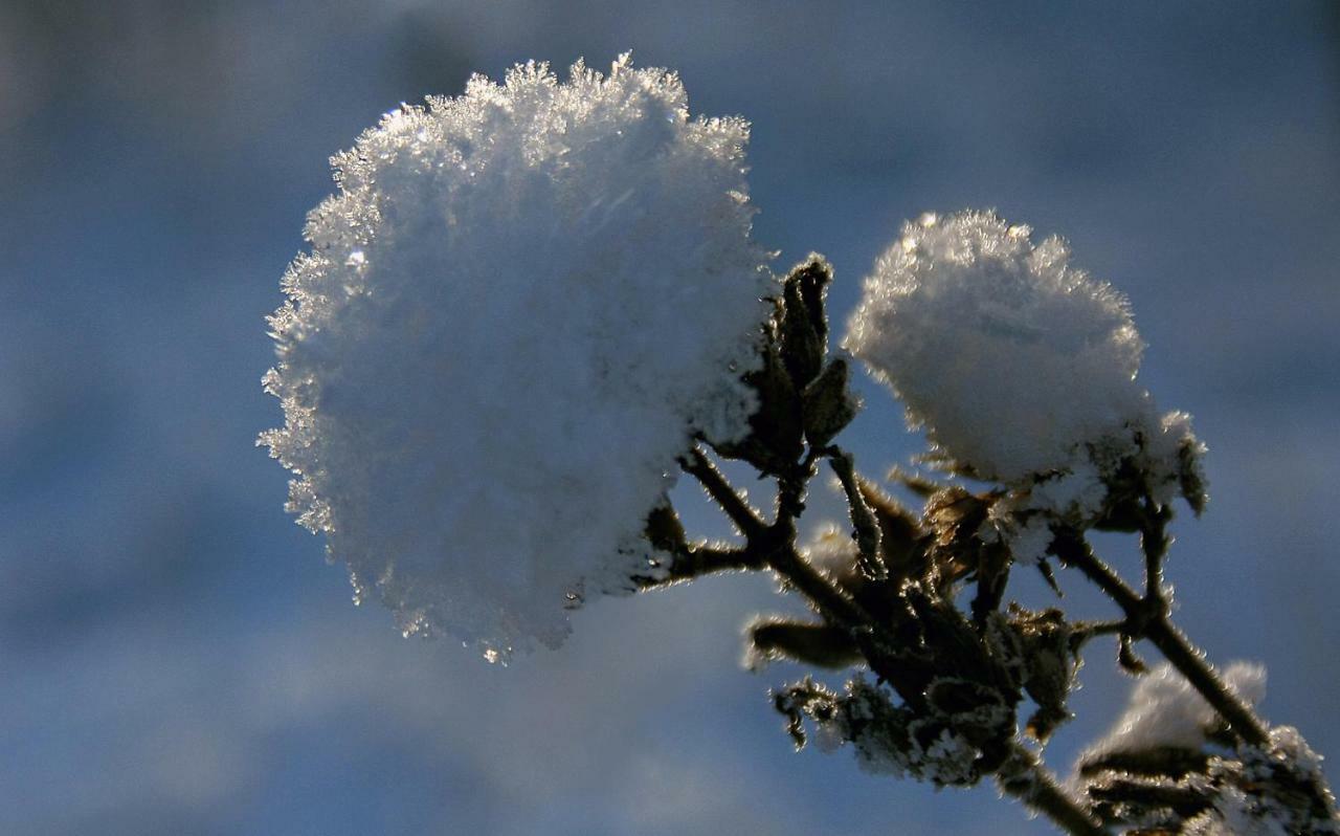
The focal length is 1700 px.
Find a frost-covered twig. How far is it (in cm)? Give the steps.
Pixel: (1163, 639)
Edges: (1062, 536), (1265, 741)
Span in pixels = √((1265 - 1062)² + (741 - 536)²) = 289 px
Real span ≈ 2.0 cm
Depth = focal length · real span / span in pixels = 1700 · 2.0 / 289 = 11.8 cm
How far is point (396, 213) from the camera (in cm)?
9.7
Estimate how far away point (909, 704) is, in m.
0.11
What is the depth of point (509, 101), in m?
0.10
